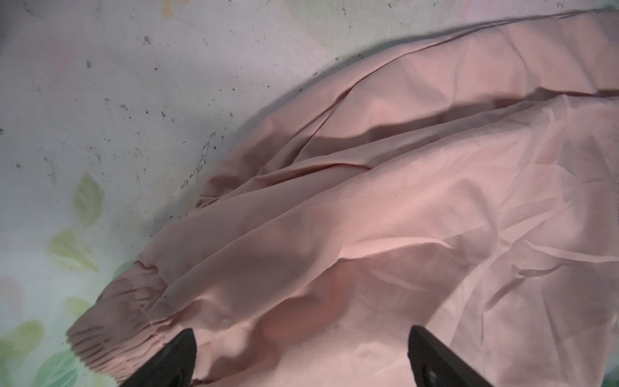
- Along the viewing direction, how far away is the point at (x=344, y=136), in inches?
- 6.6 in
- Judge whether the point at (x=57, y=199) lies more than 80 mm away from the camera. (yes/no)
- yes
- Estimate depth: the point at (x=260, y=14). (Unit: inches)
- 6.2 in
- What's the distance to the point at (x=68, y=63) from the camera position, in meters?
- 0.132 m
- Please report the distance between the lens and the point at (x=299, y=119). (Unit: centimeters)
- 16.5 cm
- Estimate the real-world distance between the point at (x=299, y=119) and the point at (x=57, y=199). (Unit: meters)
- 0.166 m
